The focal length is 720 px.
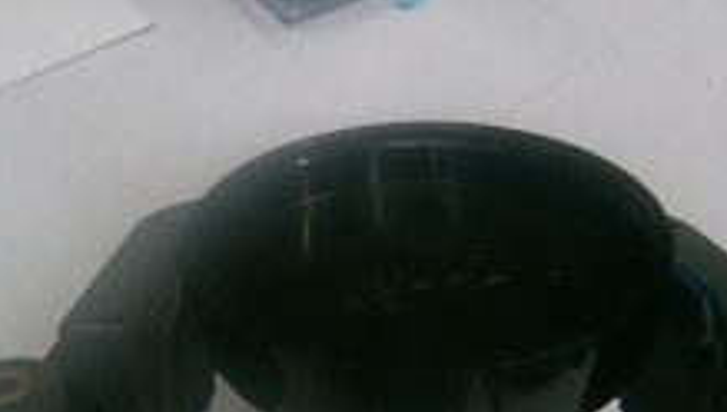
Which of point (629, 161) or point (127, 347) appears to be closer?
point (127, 347)

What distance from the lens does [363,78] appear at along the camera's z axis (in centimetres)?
18.9

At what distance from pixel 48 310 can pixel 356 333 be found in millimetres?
78

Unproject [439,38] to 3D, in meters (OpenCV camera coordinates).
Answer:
(0.021, -0.047, 0.207)

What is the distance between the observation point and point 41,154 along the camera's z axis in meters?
0.15

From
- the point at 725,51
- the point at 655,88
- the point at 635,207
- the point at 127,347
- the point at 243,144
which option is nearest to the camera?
the point at 127,347

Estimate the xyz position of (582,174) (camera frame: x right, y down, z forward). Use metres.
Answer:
(0.025, -0.004, 0.084)

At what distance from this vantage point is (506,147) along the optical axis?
0.286 ft

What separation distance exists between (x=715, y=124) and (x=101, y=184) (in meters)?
0.17

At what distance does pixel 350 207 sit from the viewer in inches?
3.58

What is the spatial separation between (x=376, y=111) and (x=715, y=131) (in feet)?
0.34

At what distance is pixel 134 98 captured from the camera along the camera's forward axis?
0.17 metres

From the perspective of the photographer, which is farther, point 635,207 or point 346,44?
point 346,44

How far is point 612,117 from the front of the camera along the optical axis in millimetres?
205

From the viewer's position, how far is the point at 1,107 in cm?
15.6

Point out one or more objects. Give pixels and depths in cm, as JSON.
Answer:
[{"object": "black round disc", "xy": [426, 274], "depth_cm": 8.4}]

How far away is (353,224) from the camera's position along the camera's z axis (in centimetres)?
9.0

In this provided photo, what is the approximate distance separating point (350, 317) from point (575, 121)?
13.8 cm
